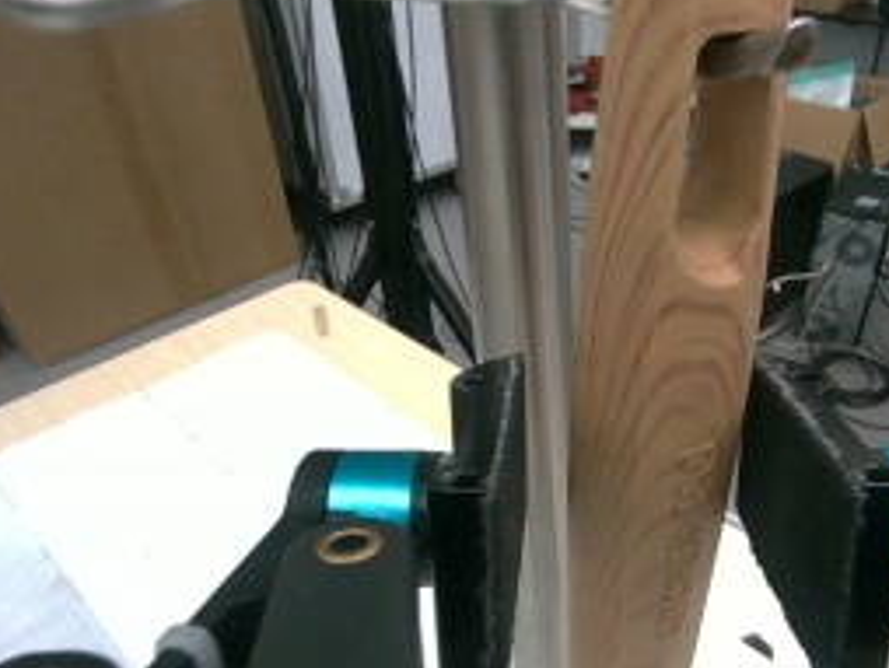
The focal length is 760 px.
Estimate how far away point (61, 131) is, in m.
1.58
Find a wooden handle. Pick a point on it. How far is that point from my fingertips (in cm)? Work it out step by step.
Where the fingertips would meet: pixel (615, 449), depth ≈ 11.2 cm
Wooden handle: pixel (645, 393), depth ≈ 8.9 cm
Ahead = object depth − fingertip depth = 8.9 − 11.2 = -2.3 cm
Right of the fingertips ≈ 0.2 cm
Down from the fingertips ≈ -0.8 cm
Straight-line distance = √(ahead² + right² + down²) = √((-2.3)² + 0.2² + (-0.8)²) = 2.4 cm
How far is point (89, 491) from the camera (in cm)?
56.7
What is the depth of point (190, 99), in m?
1.75
